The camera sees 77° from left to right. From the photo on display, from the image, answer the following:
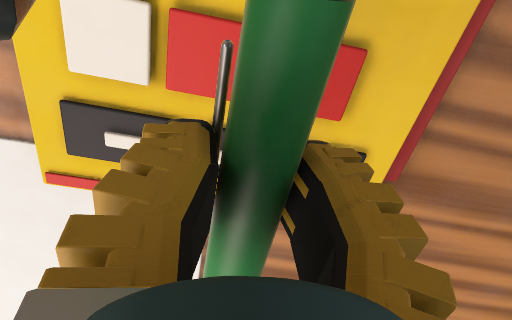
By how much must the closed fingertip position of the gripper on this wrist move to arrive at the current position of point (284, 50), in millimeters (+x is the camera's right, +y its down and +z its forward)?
(9, -33, -44)

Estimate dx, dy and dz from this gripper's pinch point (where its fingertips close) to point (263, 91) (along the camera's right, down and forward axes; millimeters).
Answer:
(4, -25, -38)

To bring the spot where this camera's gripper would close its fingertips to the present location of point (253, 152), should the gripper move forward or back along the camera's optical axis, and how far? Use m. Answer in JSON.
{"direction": "back", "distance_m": 0.027}

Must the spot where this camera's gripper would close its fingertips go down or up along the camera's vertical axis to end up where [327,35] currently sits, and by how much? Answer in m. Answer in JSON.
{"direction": "up", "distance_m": 0.036}

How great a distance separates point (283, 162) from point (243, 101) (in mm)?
22

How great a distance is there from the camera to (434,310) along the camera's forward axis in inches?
2.79

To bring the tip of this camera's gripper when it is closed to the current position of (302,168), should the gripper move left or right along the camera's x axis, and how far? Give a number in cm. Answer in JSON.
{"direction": "right", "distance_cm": 1.7}

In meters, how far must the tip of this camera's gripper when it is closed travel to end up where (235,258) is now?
0.03

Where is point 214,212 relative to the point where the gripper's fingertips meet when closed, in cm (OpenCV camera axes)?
(-1.3, 1.2, 0.3)

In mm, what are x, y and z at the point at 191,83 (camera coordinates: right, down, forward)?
(-41, -49, 207)

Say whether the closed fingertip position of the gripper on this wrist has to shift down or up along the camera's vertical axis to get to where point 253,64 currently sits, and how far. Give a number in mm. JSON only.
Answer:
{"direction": "up", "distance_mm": 31}

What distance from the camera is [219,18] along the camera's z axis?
186 mm

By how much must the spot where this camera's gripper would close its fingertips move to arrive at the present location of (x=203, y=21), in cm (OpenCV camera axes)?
(-2.8, -8.7, 6.8)

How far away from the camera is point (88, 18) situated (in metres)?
0.18

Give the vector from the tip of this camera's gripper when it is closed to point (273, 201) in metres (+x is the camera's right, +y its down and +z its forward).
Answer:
(0.008, 0.005, -0.013)

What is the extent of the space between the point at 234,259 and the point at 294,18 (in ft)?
0.28

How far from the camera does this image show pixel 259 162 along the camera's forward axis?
3.68 inches

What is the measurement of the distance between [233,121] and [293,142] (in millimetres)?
18

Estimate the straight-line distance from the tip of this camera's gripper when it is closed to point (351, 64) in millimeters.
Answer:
122

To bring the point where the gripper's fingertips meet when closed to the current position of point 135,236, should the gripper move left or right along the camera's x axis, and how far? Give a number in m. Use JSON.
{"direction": "left", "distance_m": 0.023}
